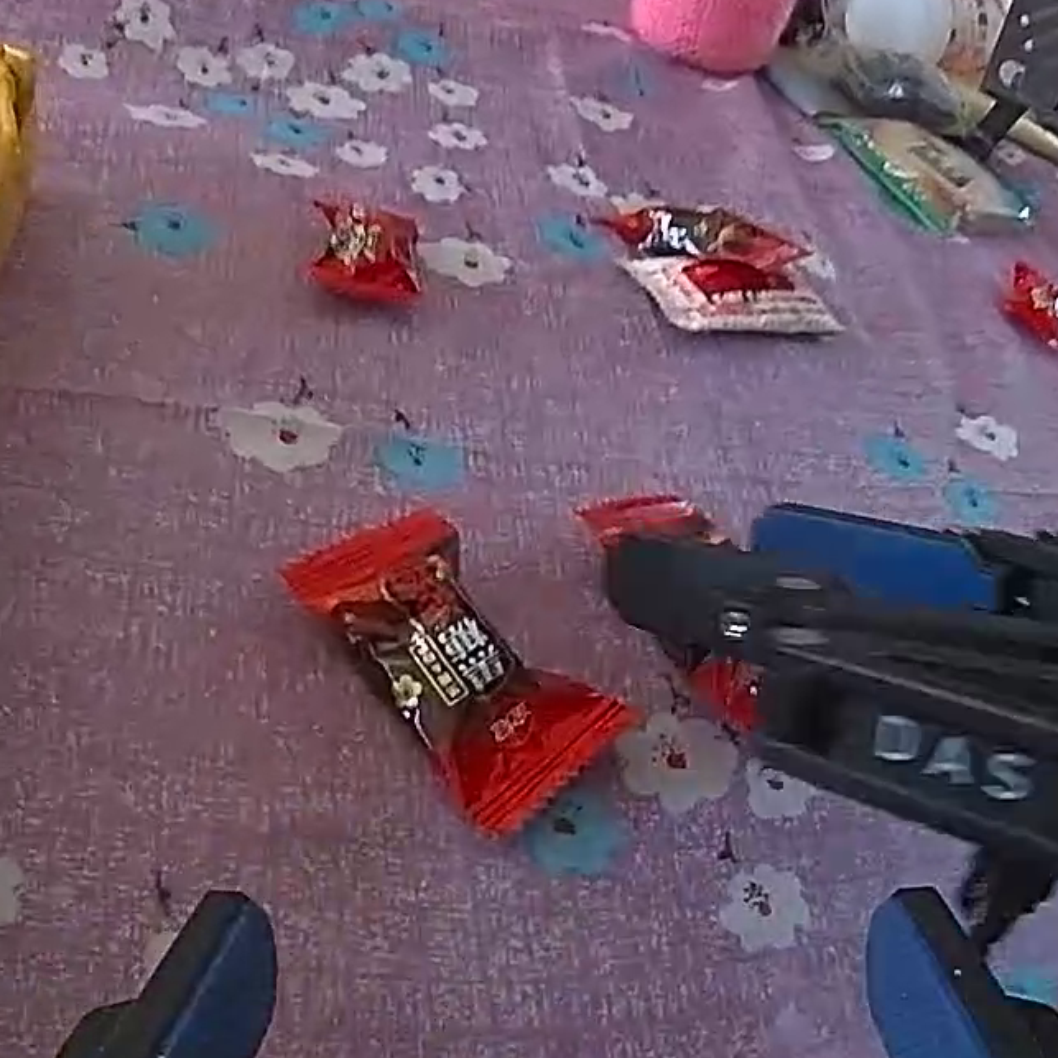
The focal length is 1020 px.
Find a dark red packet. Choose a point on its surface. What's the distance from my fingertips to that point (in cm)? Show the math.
Where the fingertips would meet: at (568, 905), depth ~ 13.1 cm
Dark red packet: at (514, 734), depth ~ 18.3 cm
Ahead = object depth - fingertip depth = 18.3 - 13.1 = 5.2 cm
Right of the fingertips ~ -1.0 cm
Down from the fingertips ~ -1.8 cm
Distance = sqrt(ahead**2 + right**2 + down**2) = sqrt(5.2**2 + (-1.0)**2 + (-1.8)**2) = 5.6 cm
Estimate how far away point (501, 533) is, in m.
0.22
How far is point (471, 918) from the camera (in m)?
0.17
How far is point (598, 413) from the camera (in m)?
0.26
